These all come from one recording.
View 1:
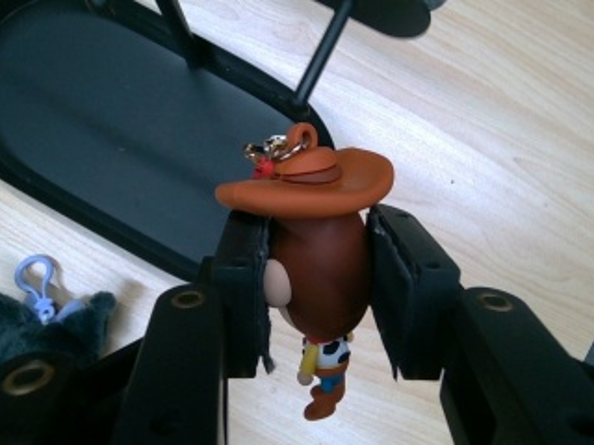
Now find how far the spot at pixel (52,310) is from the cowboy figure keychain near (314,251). approximately 268 mm
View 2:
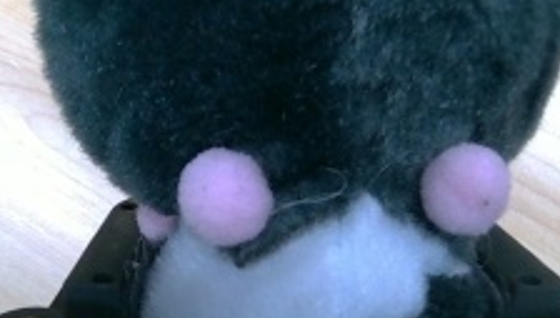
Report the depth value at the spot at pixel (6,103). approximately 218 mm
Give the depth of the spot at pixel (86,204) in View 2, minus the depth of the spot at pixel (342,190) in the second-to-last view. 130 mm
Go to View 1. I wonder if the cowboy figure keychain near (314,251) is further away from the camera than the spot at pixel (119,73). no
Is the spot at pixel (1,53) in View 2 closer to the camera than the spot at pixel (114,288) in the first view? yes
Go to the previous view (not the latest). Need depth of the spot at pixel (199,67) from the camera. approximately 305 mm
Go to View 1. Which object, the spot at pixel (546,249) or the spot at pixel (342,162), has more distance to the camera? the spot at pixel (546,249)
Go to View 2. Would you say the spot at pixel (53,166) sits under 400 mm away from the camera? yes
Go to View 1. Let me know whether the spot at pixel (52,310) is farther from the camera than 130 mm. yes
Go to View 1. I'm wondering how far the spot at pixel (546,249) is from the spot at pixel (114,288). approximately 336 mm
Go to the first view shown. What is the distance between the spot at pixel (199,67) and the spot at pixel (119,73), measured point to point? approximately 61 mm
